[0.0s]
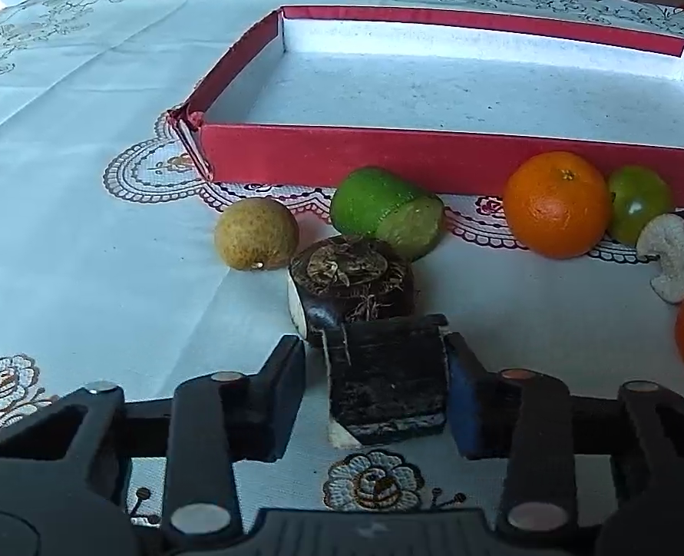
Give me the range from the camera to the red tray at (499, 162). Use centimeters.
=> 22.8
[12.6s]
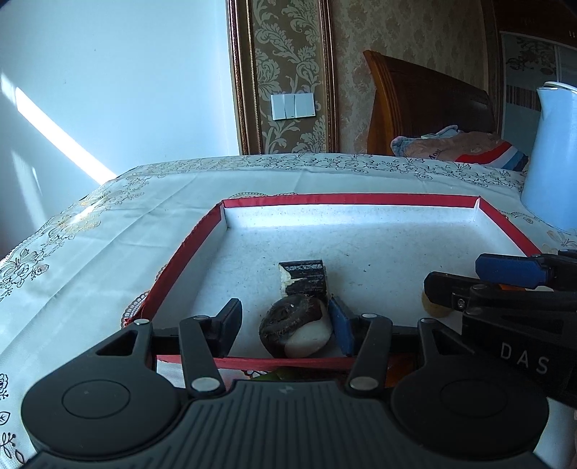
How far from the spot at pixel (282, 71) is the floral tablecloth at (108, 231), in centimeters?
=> 76.1
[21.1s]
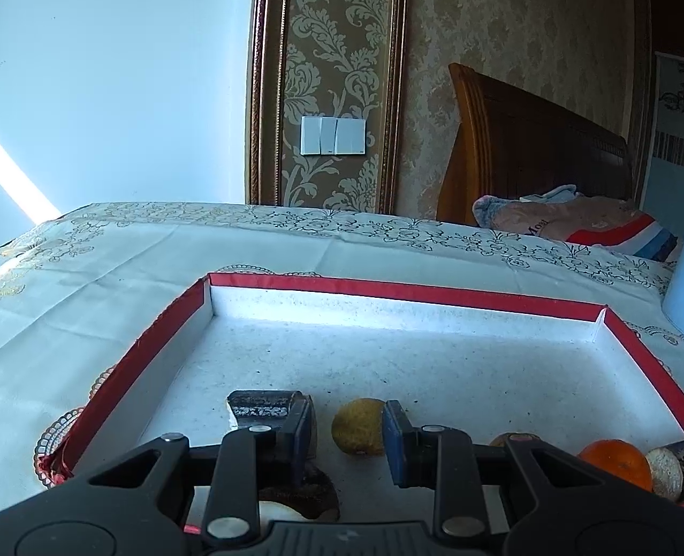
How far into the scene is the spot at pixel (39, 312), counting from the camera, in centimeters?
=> 27.7
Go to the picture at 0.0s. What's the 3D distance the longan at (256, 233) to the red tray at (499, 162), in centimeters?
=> 10.4
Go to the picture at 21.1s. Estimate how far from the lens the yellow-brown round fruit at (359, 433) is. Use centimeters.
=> 17.5
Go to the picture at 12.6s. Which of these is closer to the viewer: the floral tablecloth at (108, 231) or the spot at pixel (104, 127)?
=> floral tablecloth at (108, 231)
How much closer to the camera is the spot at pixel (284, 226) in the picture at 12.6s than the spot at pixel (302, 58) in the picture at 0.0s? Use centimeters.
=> 8.3
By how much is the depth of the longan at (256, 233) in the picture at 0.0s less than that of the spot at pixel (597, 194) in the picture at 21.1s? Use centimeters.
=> 151.6
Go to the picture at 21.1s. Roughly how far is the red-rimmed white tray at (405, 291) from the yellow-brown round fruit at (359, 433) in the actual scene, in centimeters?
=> 12.7
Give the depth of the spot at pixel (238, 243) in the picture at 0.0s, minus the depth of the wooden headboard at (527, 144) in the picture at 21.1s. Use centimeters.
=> -105.6
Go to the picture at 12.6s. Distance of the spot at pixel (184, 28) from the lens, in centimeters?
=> 59.9
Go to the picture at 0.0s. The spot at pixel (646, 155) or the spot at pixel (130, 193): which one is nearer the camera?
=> spot at pixel (646, 155)
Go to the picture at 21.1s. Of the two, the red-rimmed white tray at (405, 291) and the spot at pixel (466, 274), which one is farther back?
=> spot at pixel (466, 274)
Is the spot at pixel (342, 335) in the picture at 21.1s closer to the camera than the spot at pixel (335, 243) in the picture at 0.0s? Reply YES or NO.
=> NO
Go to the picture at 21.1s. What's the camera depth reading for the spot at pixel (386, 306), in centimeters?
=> 28.1
